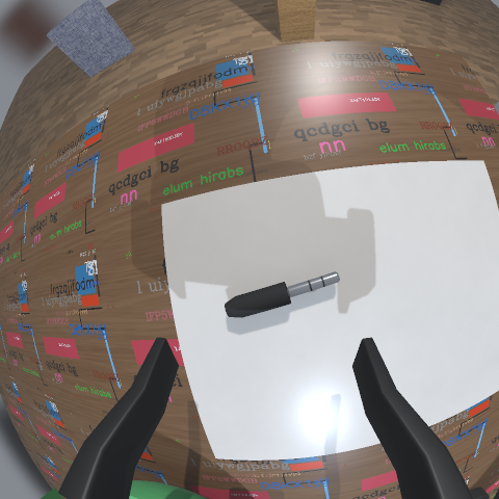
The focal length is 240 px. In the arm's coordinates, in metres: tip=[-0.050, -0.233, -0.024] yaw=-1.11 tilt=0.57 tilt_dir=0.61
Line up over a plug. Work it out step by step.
Plug: pixel (274, 296)
Spot straight below the gripper: (271, 336)
Offset right in the image ~ 0.004 m
Offset up in the image ~ 0.026 m
Image right, in the arm's axes = (cos(yaw), sin(yaw)) = (cos(-1.11), sin(-1.11)) = (0.445, -0.896)
Image up, in the arm's axes = (-sin(yaw), cos(yaw)) = (0.896, 0.445)
Move = offset right * image right + offset up * image up = 0.004 * (0.445, -0.896) + 0.026 * (0.896, 0.445) = (0.025, 0.008) m
Target = tip + move = (-0.050, -0.233) + (0.025, 0.008) = (-0.025, -0.225) m
Distance to move = sqrt(0.025**2 + 0.008**2) = 0.026 m
Already lined up (within 0.02 m)? 0.026 >= 0.02, so no
